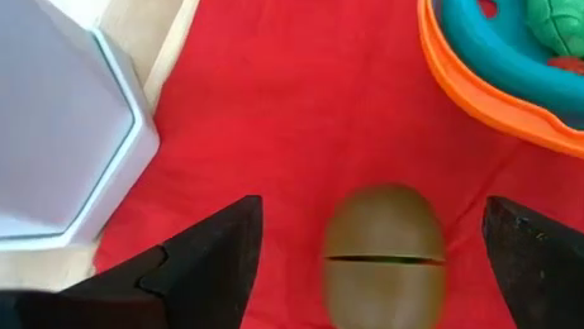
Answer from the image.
Operator: Compared with the surface at (440, 235), is the surface at (509, 18) farther from the camera? (Y/N)
Robot: Y
Operator: What's the camera's distance to the surface at (271, 254), in cm?
Robot: 20
Operator: Let me know the depth of the surface at (303, 119). (in cm)
Robot: 21
Operator: the camera and the surface at (451, 227) more than 8 centimeters apart? (Y/N)
Robot: Y
Operator: What distance is the surface at (438, 153) from the camera at, in cm?
Robot: 19
Operator: How far does the camera sit from the surface at (115, 94), in cm?
Robot: 20
